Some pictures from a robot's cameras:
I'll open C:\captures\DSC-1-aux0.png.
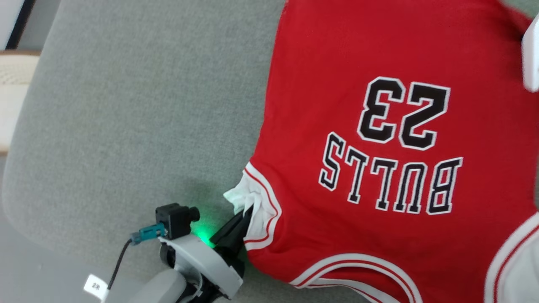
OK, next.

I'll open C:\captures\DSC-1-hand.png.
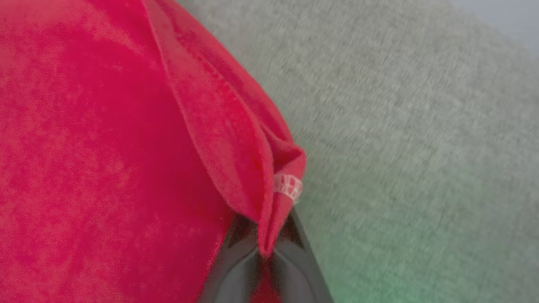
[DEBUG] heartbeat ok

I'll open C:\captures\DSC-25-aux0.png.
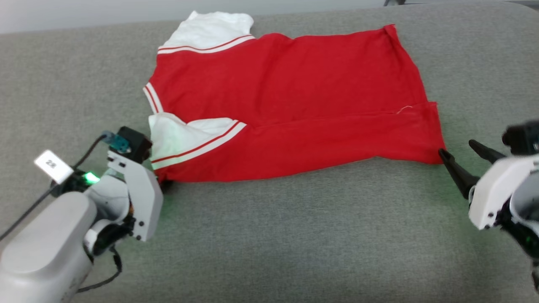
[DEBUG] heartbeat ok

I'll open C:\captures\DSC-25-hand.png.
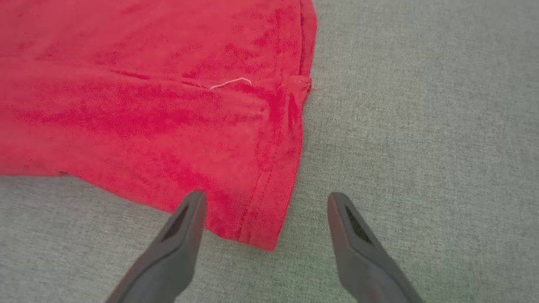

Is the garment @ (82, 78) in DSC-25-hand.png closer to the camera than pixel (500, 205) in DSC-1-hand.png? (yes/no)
No
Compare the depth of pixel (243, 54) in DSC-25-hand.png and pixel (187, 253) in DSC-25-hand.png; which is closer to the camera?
Pixel (187, 253) in DSC-25-hand.png
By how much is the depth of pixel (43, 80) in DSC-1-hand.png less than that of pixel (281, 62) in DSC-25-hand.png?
99 mm
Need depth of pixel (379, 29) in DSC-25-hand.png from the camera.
227 mm
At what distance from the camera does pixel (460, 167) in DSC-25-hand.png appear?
180 mm
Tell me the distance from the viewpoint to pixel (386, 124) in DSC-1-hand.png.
121 mm
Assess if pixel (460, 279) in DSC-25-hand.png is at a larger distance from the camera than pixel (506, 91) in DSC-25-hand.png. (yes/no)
No
